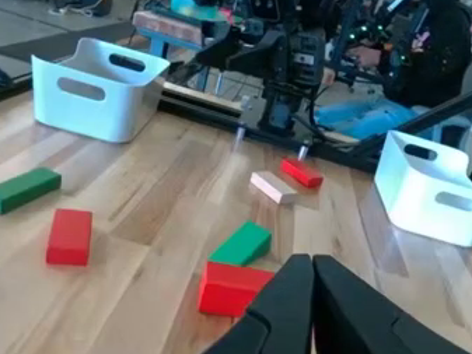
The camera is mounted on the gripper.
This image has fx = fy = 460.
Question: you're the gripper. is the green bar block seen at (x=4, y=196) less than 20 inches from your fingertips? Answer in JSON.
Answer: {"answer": true}

